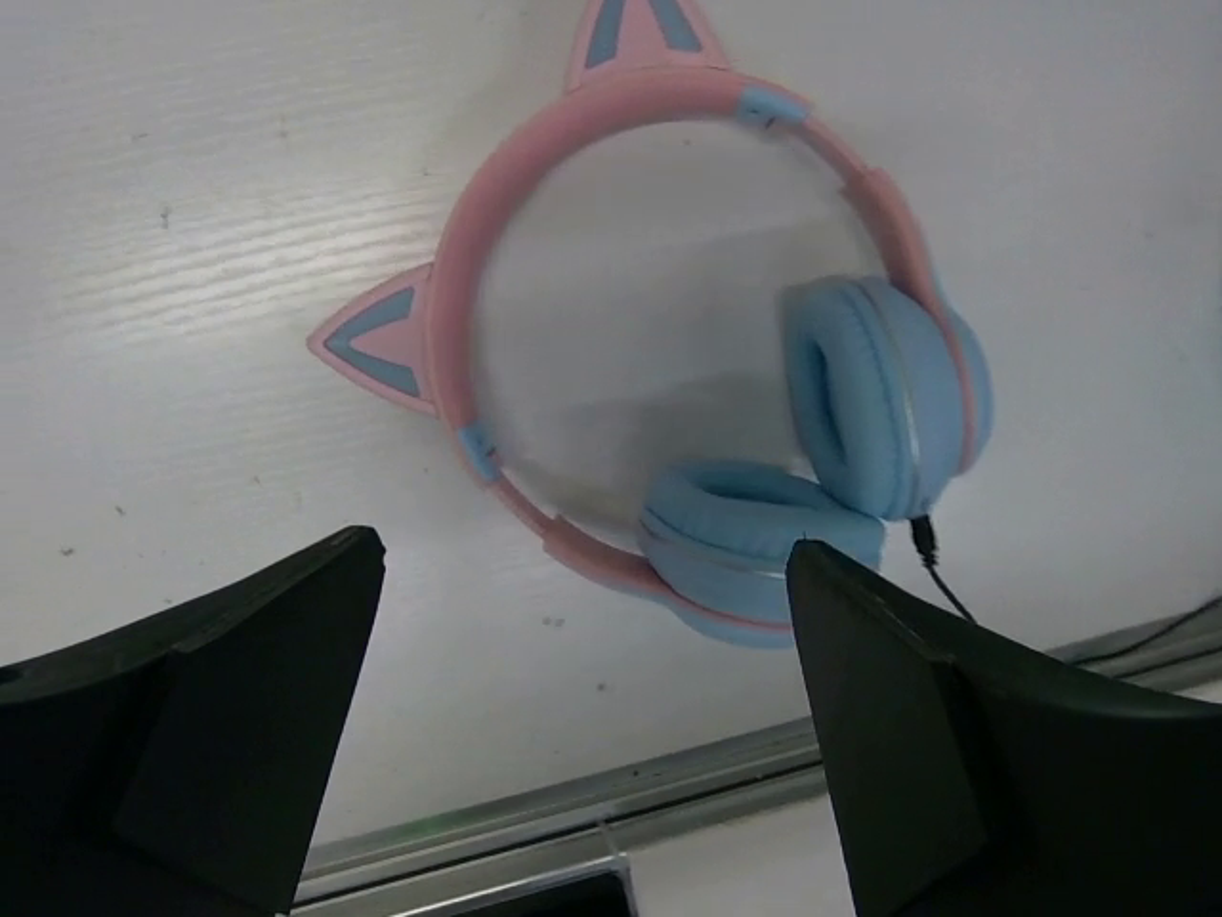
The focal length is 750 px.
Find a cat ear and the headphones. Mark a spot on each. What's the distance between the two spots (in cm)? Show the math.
Cat ear: pixel (621, 33), depth ≈ 25.9 cm
Headphones: pixel (884, 367), depth ≈ 24.0 cm
Difference in the image plane ≈ 14.6 cm
Depth difference = 25.9 − 24.0 = 1.9 cm
Total distance = √(difference in the image plane² + depth difference²) = √(14.6² + 1.9²) = 14.7 cm
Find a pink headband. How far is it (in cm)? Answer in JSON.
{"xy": [652, 65], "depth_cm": 26.1}
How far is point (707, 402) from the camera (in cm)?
30.6
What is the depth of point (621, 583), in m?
0.276
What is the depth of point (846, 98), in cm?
28.1
